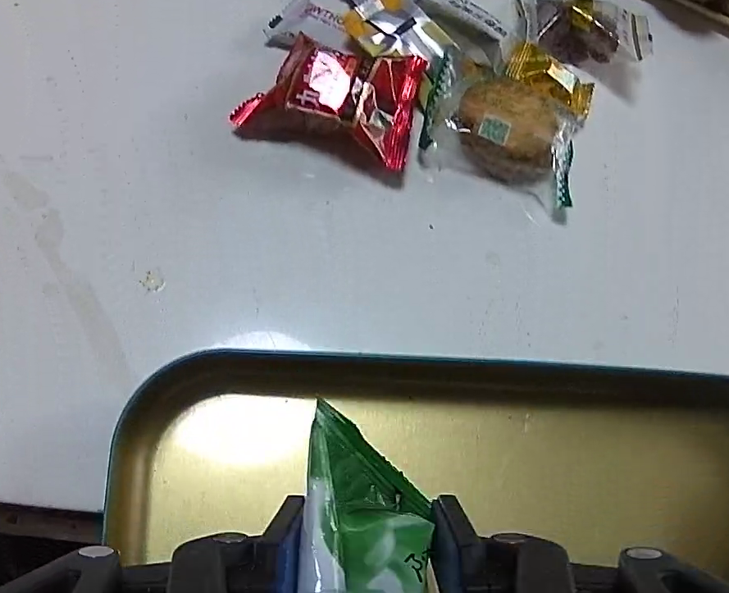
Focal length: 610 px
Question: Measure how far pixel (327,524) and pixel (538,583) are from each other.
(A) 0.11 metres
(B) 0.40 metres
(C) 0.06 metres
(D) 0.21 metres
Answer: C

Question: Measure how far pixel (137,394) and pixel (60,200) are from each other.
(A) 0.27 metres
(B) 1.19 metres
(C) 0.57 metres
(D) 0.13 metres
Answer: D

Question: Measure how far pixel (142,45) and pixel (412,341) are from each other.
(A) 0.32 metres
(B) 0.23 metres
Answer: B

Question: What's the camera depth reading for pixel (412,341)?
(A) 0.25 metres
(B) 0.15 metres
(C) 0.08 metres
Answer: A

